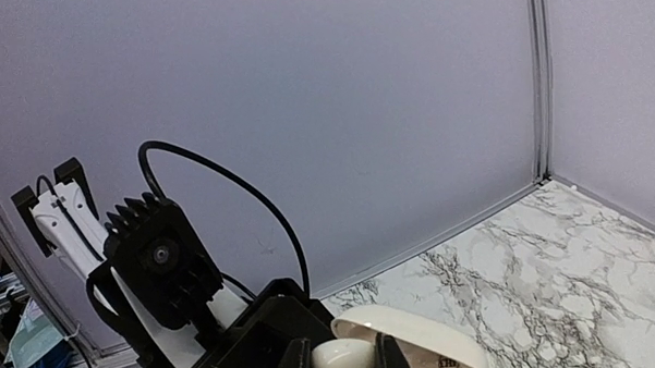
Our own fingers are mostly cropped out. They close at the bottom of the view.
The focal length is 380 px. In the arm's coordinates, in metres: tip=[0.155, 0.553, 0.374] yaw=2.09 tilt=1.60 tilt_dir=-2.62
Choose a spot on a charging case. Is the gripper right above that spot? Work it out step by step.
Charging case: pixel (447, 362)
Going straight down, the gripper lands at: (343, 354)
Error right in the picture ≈ 0.029 m
Error up in the picture ≈ 0.002 m
Picture right, in the arm's axes = (cos(yaw), sin(yaw)) = (cos(2.09), sin(2.09)) = (-0.496, 0.868)
Picture up, in the arm's axes = (-sin(yaw), cos(yaw)) = (-0.868, -0.496)
Move = error right · picture right + error up · picture up = 0.029 · (-0.496, 0.868) + 0.002 · (-0.868, -0.496) = (-0.016, 0.024) m
Goal = tip + move = (0.155, 0.553) + (-0.016, 0.024) = (0.139, 0.577) m
Length of the move = √((-0.016)² + 0.024²) = 0.029 m
Lined up (within 0.02 m)? 0.029 ≥ 0.02, so no
